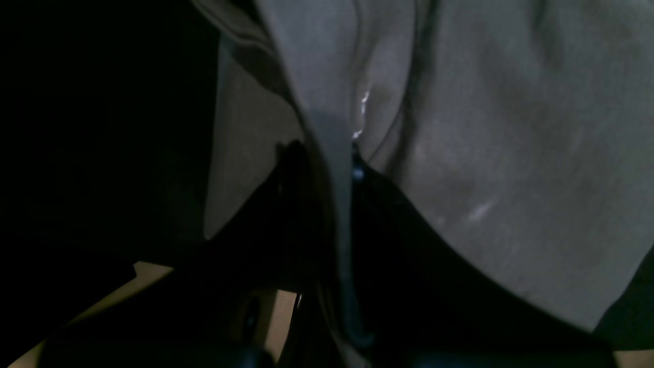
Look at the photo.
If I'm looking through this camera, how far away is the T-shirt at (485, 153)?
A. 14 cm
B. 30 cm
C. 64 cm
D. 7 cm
A.

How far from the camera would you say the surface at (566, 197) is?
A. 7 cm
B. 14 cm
B.

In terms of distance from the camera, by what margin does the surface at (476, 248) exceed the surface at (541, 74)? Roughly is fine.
2 cm

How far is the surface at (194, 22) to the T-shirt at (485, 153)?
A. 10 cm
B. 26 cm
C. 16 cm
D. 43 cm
C.

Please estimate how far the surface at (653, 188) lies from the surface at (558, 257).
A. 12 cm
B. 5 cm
B.

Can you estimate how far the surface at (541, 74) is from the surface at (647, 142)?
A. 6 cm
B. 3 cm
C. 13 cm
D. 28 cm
A.

